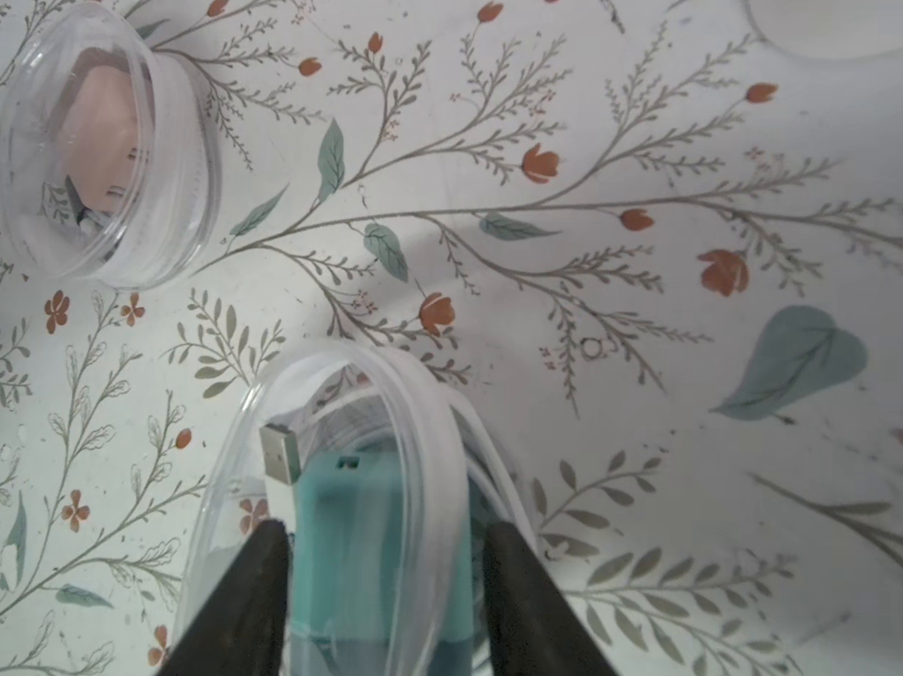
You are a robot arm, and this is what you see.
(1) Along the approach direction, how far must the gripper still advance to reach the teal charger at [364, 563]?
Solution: Looks like 0.3 in.
